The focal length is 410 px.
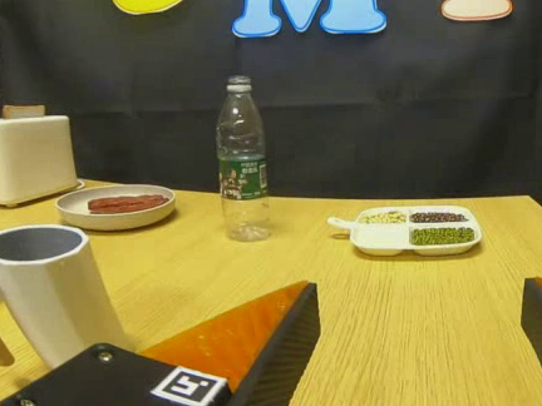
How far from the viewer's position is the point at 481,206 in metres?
0.584

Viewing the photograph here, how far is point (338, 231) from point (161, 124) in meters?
0.584

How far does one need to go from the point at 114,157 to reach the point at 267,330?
97.2 cm

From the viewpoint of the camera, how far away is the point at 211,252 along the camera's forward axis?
1.632 feet

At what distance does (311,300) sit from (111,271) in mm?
348

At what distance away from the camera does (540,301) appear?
0.115 m

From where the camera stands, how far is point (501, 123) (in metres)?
0.741

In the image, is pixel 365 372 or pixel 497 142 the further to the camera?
pixel 497 142

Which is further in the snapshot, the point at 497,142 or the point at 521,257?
the point at 497,142

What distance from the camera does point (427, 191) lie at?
833mm

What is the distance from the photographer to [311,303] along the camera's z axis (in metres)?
0.155

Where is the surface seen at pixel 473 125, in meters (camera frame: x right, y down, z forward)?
(0.416, -0.179, 0.762)

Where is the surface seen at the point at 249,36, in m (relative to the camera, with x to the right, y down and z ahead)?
(-0.069, -0.406, 0.843)

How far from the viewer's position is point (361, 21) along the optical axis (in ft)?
2.531

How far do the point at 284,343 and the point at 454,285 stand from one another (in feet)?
0.917

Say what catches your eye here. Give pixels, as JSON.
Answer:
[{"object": "cup", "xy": [52, 288]}]

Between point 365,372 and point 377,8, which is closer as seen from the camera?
point 365,372

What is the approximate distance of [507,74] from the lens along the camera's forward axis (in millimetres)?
706
